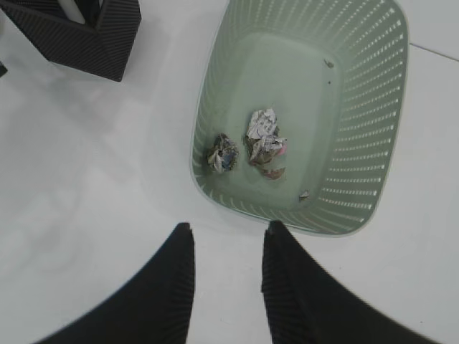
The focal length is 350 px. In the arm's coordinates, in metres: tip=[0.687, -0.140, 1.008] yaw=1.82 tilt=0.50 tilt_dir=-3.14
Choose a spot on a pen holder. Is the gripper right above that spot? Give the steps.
Pen holder: at (97, 50)
Going straight down, the gripper lands at: (193, 197)
Gap right in the image ≈ -0.077 m
Gap up in the image ≈ 0.119 m
Image right, in the arm's axes = (cos(yaw), sin(yaw)) = (cos(1.82), sin(1.82)) = (-0.247, 0.969)
Image up, in the arm's axes = (-sin(yaw), cos(yaw)) = (-0.969, -0.247)
Move = gap right · image right + gap up · image up = -0.077 · (-0.247, 0.969) + 0.119 · (-0.969, -0.247) = (-0.096, -0.104) m
Goal = tip + move = (0.687, -0.140) + (-0.096, -0.104) = (0.591, -0.244) m
Distance to move = √((-0.096)² + (-0.104)²) = 0.142 m
Lined up (within 0.02 m)? 0.142 ≥ 0.02, so no
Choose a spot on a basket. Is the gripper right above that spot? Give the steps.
Basket: at (319, 61)
Going straight down, the gripper lands at: (193, 197)
Gap right in the image ≈ 0.134 m
Gap up in the image ≈ 0.143 m
Image right, in the arm's axes = (cos(yaw), sin(yaw)) = (cos(1.82), sin(1.82)) = (-0.247, 0.969)
Image up, in the arm's axes = (-sin(yaw), cos(yaw)) = (-0.969, -0.247)
Move = gap right · image right + gap up · image up = 0.134 · (-0.247, 0.969) + 0.143 · (-0.969, -0.247) = (-0.172, 0.095) m
Goal = tip + move = (0.687, -0.140) + (-0.172, 0.095) = (0.515, -0.045) m
Distance to move = √((-0.172)² + 0.095²) = 0.196 m
Lined up (within 0.02 m)? 0.196 ≥ 0.02, so no
